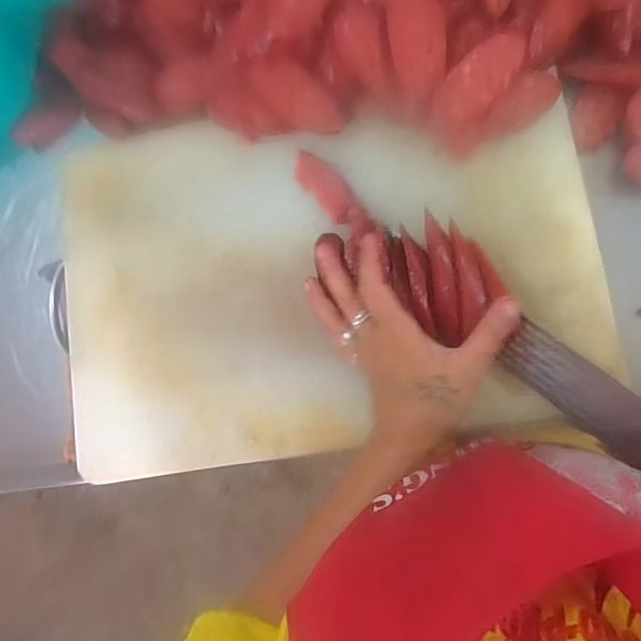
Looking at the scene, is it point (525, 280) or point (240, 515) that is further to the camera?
point (240, 515)

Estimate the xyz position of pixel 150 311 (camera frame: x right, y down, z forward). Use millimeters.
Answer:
(-142, -9, 457)

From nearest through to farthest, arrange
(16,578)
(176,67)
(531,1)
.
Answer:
(531,1) → (176,67) → (16,578)

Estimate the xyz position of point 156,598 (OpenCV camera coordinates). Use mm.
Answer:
(-409, 702, 1402)

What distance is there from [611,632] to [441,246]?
237 millimetres

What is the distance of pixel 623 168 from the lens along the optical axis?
0.389m

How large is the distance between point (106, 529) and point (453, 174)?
1.408 meters

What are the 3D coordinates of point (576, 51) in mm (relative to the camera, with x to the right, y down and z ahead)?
(201, -212, 382)

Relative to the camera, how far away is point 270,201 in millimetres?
437

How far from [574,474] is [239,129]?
0.360 m

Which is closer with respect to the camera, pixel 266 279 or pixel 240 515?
pixel 266 279

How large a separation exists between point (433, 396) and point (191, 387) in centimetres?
20.8

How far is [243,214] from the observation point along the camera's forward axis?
0.441 metres

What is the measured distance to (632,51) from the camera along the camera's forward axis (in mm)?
372

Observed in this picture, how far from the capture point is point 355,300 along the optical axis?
1.197 ft

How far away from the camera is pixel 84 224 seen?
475 mm

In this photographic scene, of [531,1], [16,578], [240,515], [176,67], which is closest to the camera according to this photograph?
[531,1]

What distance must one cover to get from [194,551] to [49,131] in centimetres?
115.5

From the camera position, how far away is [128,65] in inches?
17.83

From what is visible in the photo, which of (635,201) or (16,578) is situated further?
(16,578)

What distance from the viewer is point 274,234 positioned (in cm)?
43.7

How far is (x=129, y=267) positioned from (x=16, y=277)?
0.454ft

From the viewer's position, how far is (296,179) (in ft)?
1.424
